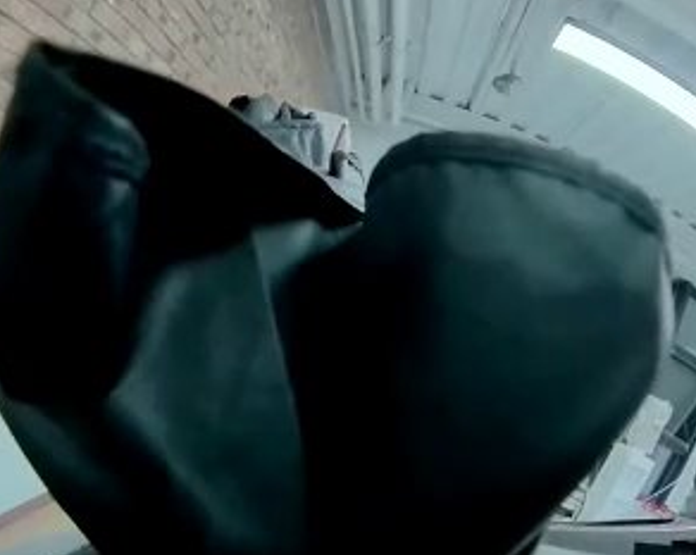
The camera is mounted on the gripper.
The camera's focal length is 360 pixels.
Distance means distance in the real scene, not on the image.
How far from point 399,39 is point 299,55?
approximately 60cm
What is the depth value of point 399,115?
approximately 282cm
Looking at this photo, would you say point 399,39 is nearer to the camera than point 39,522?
nope
